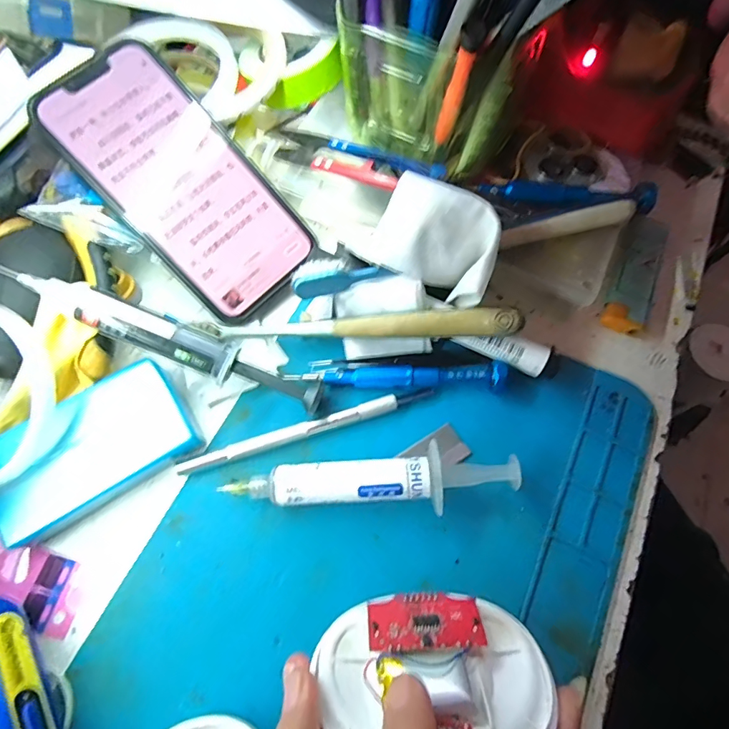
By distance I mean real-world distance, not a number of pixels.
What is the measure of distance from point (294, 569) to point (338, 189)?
0.662 ft

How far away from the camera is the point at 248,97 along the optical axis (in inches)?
10.58

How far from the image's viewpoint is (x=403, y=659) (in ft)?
0.520

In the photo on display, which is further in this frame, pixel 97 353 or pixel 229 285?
pixel 229 285

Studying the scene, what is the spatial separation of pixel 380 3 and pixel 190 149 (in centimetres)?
11.8

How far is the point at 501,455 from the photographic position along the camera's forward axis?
0.742 feet

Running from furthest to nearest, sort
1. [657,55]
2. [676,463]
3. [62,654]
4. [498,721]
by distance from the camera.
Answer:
[676,463], [657,55], [62,654], [498,721]

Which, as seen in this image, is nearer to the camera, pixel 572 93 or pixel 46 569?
pixel 46 569

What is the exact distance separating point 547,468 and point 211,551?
6.51 inches

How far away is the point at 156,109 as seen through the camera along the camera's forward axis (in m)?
0.238

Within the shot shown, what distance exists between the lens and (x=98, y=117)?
0.229m

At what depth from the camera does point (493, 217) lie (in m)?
0.215

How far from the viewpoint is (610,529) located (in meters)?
0.211

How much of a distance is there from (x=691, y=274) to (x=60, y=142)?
34.9cm

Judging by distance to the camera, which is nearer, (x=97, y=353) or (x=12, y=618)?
(x=12, y=618)

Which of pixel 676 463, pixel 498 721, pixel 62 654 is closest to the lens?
pixel 498 721

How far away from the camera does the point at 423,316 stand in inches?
8.78

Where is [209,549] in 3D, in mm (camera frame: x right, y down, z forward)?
(-72, 86, 210)

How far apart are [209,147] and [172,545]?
8.04 inches

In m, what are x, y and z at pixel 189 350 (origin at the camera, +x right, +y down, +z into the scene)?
(-0.082, -0.007, 0.211)

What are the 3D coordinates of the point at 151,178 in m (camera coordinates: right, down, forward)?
(-0.111, -0.097, 0.236)

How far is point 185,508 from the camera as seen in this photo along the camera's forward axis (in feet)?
0.711

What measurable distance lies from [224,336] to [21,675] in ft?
0.525
